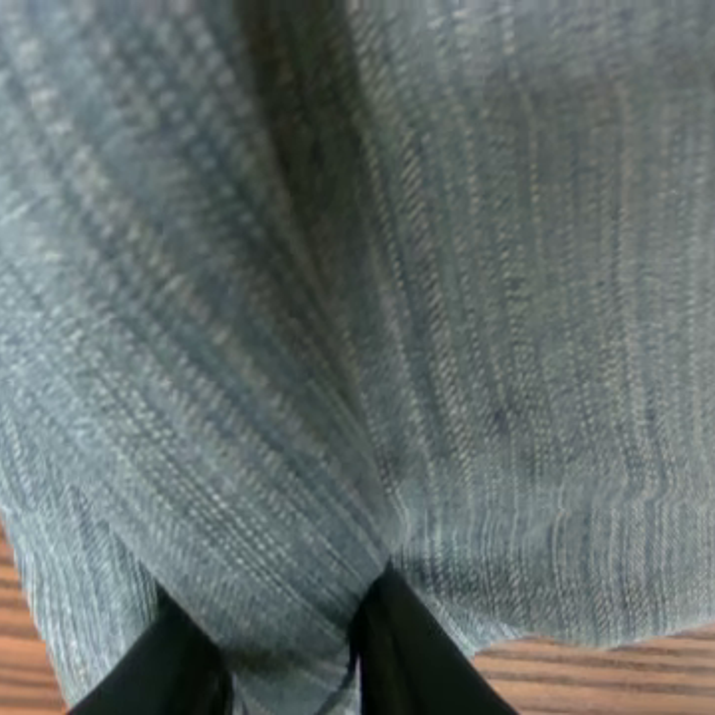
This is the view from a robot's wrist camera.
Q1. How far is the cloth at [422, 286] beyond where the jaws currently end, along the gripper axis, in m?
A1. 0.019 metres

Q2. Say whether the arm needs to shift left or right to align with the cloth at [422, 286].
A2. right

